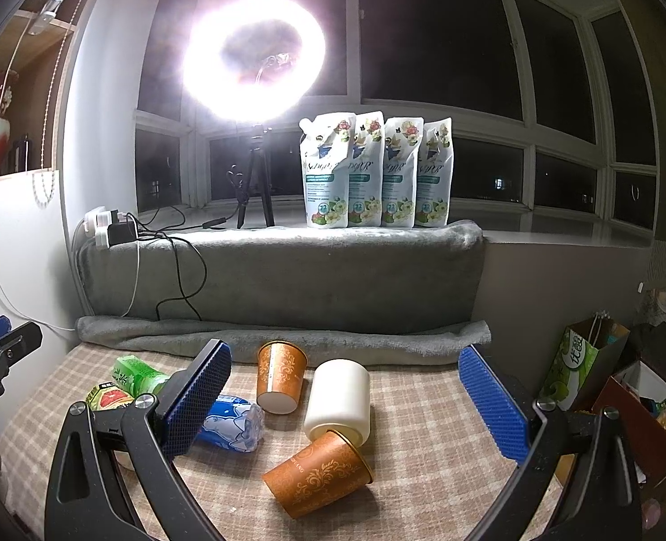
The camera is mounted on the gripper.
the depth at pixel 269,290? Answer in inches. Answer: Roughly 17.0 in.
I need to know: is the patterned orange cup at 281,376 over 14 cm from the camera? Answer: yes
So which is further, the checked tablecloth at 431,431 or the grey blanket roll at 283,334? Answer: My answer is the grey blanket roll.
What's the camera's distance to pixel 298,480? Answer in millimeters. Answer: Depth: 179 mm.
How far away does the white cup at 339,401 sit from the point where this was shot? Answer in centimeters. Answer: 26.2 cm or so.
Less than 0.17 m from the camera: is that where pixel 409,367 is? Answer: no
